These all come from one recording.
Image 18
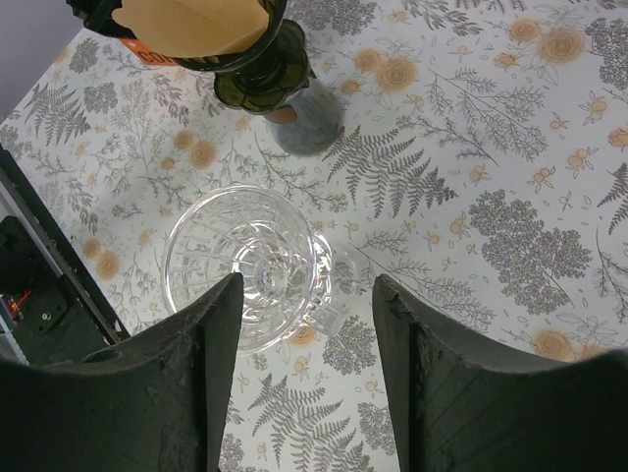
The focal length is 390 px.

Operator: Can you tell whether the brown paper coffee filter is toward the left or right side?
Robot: Left
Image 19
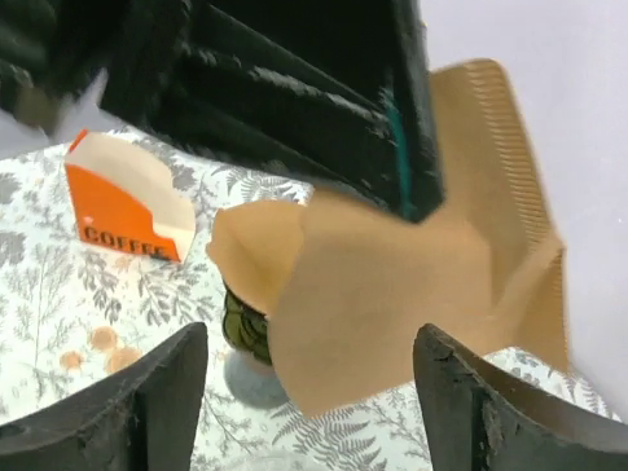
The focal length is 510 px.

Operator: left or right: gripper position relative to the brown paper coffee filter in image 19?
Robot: Left
